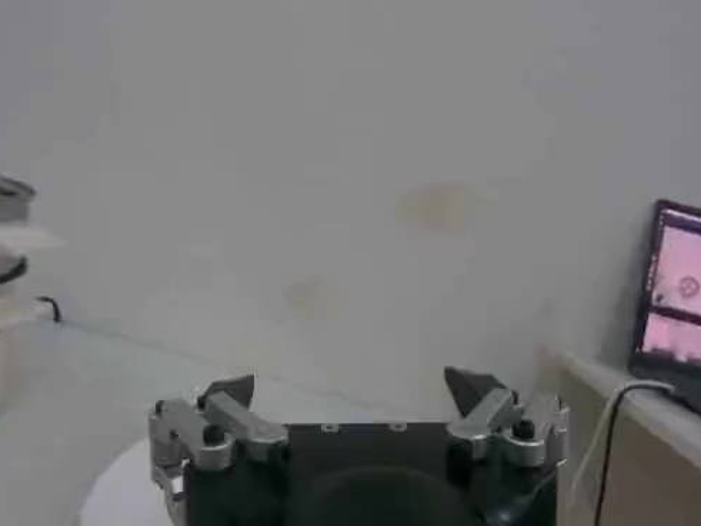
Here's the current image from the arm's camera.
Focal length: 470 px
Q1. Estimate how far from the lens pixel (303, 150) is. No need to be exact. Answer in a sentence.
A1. The depth is 0.66 metres.

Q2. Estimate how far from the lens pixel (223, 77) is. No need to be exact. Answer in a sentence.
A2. The depth is 0.65 metres.

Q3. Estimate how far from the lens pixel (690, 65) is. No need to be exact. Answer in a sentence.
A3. The depth is 0.66 metres.

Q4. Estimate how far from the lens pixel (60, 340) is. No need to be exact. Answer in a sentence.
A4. The depth is 0.63 metres.

